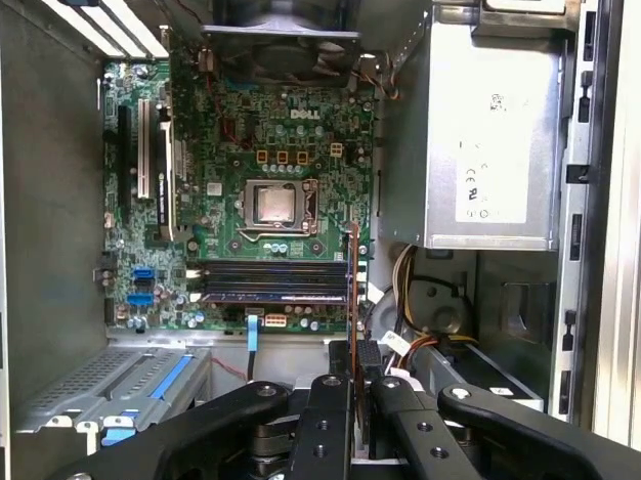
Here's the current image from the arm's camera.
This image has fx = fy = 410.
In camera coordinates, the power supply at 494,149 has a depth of 23.6 centimeters.
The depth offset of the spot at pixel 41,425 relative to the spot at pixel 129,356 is -12.0 centimeters.
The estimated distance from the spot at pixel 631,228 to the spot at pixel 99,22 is 37.3 centimeters.
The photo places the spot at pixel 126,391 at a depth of 28.4 centimeters.
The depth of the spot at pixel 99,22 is 29.4 centimeters.
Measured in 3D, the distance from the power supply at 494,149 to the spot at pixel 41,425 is 31.3 centimeters.
